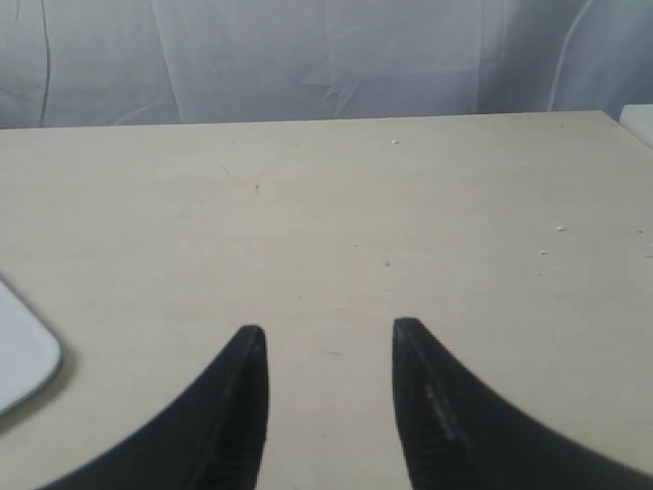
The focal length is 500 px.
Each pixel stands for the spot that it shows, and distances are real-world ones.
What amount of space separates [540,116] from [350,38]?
0.257 meters

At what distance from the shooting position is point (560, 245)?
412mm

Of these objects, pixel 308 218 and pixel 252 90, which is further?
pixel 252 90

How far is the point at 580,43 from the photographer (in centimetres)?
62.9

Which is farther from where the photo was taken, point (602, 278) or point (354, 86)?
point (354, 86)

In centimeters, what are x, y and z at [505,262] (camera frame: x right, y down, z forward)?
(14.1, 3.1, 39.6)

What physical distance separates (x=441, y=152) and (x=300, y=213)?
0.190m

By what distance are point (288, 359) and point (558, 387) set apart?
0.164 metres

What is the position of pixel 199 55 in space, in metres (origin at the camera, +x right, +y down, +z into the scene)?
(-0.167, -0.222, 0.672)

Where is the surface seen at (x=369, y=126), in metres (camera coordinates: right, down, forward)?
(0.055, -0.119, 0.617)

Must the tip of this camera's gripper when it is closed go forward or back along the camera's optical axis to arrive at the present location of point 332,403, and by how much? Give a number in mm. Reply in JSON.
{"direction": "forward", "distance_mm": 177}

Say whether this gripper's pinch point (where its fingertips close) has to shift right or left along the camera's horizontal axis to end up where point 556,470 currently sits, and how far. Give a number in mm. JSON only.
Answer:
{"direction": "right", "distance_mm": 25}

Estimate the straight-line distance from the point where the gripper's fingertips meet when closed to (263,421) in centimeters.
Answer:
2.0

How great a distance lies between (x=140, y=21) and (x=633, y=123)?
61.5cm

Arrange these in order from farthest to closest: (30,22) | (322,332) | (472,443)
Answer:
(30,22), (322,332), (472,443)

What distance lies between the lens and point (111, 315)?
36.1 centimetres

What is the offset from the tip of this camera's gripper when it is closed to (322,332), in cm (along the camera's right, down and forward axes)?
(-0.3, 4.1, 22.2)

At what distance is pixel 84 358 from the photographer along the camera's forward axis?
0.330 metres

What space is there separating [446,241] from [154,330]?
0.783ft

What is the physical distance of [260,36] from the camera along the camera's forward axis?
65.0 centimetres

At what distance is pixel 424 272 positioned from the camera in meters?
0.390

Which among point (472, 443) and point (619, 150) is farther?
point (619, 150)

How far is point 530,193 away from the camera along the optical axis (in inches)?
18.90

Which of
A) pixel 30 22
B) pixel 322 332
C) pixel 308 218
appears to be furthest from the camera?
pixel 30 22

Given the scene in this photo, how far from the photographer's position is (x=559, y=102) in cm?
67.4

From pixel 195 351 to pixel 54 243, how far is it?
0.188 meters

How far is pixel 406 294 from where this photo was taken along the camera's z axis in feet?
1.217
